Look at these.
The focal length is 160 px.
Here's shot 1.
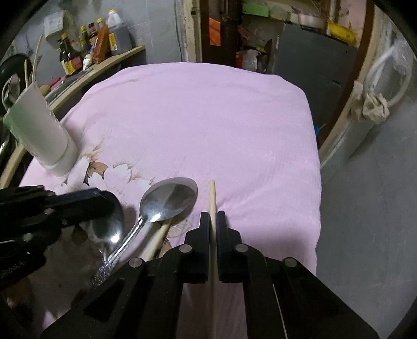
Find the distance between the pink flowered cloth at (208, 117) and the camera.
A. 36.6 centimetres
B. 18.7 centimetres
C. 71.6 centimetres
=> B
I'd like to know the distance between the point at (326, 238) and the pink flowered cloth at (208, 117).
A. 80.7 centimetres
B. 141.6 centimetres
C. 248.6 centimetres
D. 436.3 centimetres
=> A
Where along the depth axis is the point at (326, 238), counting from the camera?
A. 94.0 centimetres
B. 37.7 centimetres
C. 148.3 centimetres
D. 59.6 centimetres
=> D
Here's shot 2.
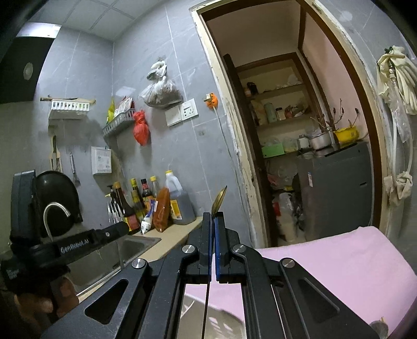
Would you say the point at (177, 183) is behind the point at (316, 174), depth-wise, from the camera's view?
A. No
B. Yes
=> A
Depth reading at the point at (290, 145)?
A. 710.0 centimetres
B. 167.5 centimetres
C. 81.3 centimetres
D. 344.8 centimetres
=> B
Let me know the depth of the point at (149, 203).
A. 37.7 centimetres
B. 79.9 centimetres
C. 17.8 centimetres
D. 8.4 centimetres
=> B
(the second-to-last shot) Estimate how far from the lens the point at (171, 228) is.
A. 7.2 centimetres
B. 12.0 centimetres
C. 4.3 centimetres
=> B
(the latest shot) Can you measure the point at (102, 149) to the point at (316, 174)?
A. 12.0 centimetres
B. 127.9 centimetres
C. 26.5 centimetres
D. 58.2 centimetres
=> B
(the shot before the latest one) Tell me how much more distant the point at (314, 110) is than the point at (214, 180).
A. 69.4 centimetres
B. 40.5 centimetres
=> A
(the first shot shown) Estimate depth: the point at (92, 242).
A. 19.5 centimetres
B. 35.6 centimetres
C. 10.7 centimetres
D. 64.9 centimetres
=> C
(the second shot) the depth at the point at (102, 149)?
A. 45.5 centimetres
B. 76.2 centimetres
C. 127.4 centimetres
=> B
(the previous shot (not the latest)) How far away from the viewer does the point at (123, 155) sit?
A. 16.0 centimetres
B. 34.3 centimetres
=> A
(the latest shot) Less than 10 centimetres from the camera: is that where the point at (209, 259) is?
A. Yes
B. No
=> A
